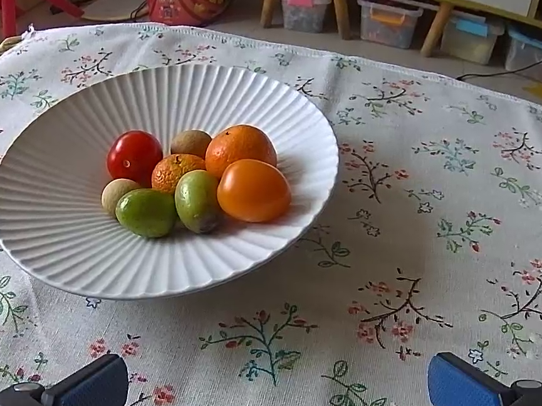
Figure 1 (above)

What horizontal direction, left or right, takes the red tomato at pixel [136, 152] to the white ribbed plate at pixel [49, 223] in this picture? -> left
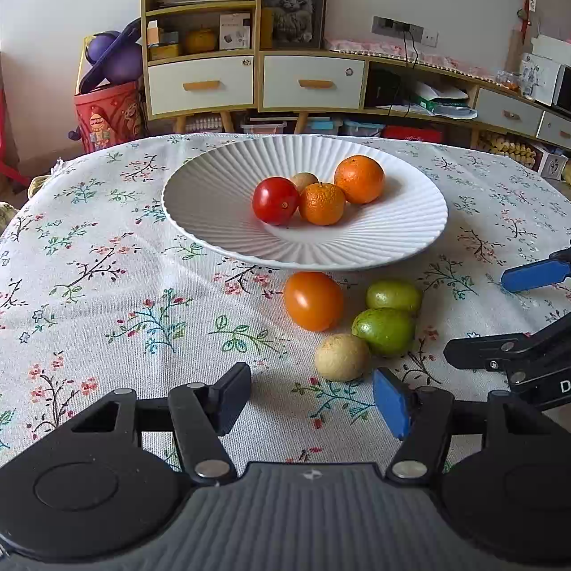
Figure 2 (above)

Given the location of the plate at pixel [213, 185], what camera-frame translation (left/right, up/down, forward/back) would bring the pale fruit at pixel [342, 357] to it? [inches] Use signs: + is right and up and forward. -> -3.6, +4.6, +3.9
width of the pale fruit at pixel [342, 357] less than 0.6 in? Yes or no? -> no
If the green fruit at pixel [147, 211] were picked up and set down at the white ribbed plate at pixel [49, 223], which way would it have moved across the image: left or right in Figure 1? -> left
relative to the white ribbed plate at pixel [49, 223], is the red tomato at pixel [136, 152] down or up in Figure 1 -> up
